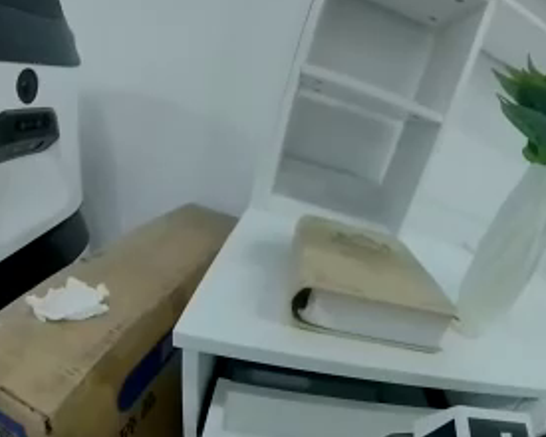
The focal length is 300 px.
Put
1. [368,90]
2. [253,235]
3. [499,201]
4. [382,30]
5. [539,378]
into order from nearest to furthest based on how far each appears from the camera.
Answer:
[539,378], [253,235], [368,90], [382,30], [499,201]

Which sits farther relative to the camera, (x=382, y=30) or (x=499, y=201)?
(x=499, y=201)

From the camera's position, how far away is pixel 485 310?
0.886ft

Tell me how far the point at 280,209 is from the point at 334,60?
15.46 inches

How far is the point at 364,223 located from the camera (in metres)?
0.61

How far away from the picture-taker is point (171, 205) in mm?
835

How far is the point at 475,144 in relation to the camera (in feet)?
2.37

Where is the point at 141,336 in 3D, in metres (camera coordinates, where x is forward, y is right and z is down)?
(0.353, -0.170, 0.139)

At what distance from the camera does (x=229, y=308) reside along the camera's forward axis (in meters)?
0.26

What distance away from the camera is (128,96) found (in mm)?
775

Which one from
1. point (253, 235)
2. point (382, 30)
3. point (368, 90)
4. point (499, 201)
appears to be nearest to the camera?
point (253, 235)

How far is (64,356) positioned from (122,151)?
0.66 metres

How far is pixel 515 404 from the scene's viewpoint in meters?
0.24

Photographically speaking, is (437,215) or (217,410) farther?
(437,215)

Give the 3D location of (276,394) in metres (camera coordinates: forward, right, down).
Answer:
(0.302, -0.002, 0.197)

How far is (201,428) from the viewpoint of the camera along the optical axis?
0.29m

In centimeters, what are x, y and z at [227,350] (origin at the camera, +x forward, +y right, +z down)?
(22.1, -3.9, 10.1)

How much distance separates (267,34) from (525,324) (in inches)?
31.64

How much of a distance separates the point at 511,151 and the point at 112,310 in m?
0.98

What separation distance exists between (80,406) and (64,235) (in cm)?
46.4

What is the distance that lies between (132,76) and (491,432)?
944mm

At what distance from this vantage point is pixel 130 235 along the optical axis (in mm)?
550
